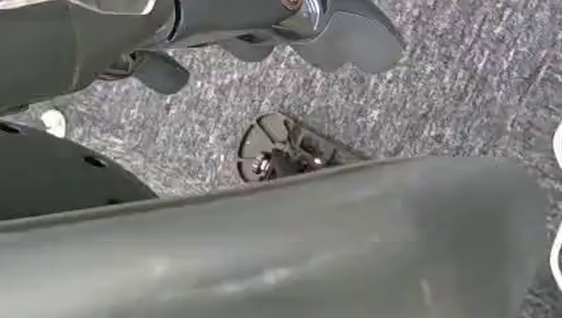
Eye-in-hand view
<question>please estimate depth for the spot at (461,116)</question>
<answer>64.7 cm</answer>
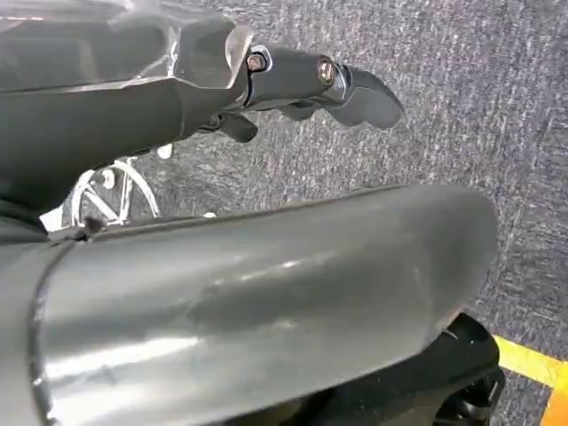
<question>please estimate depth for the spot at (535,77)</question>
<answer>53.2 cm</answer>
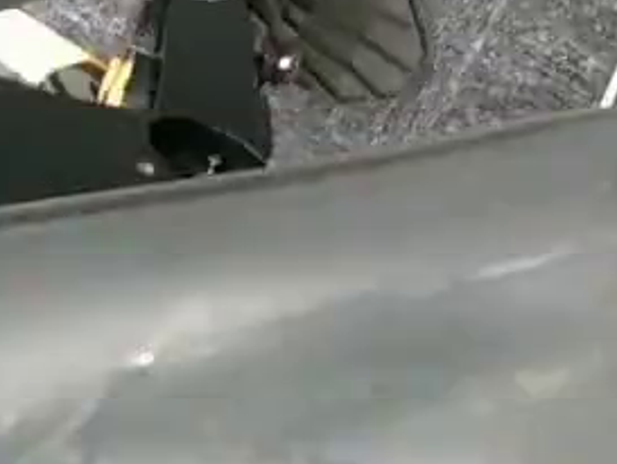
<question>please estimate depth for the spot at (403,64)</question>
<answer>71.3 cm</answer>
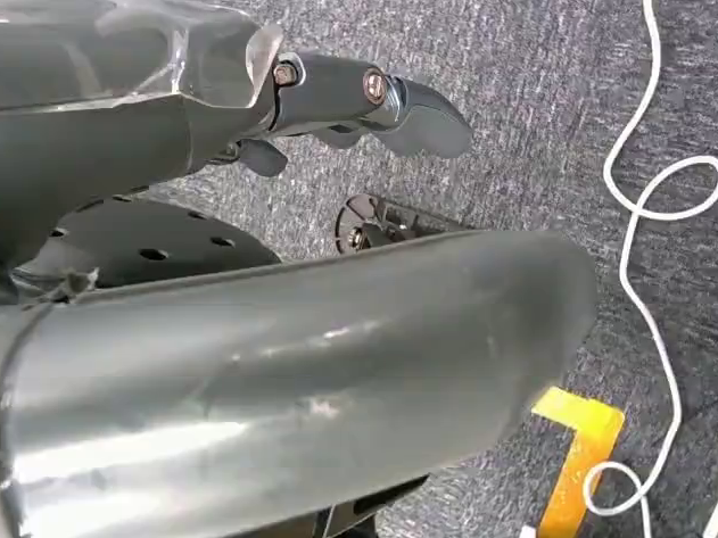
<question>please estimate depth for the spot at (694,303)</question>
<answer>58.3 cm</answer>
